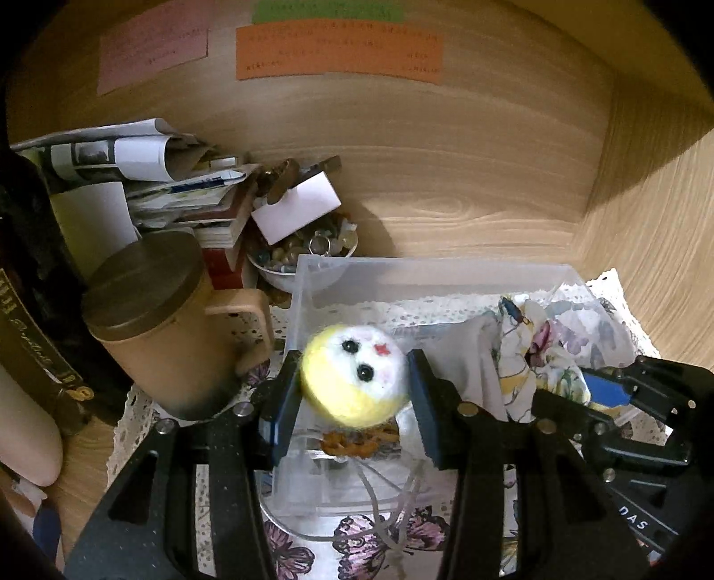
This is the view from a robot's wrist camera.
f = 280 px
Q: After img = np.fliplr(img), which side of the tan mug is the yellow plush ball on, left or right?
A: left
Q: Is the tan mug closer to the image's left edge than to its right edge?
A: yes
